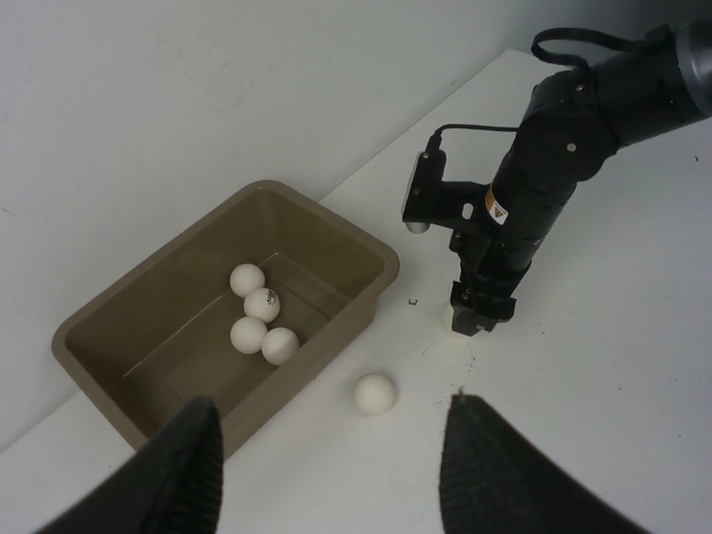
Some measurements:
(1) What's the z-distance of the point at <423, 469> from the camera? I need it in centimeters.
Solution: 60.6cm
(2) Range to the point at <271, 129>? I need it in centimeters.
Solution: 74.9cm
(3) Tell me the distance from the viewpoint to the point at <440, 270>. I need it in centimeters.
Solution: 76.0cm
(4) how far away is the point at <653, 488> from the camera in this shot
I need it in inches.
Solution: 22.6in
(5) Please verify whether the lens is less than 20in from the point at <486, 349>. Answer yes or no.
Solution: no
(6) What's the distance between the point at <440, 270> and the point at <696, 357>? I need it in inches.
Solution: 10.3in
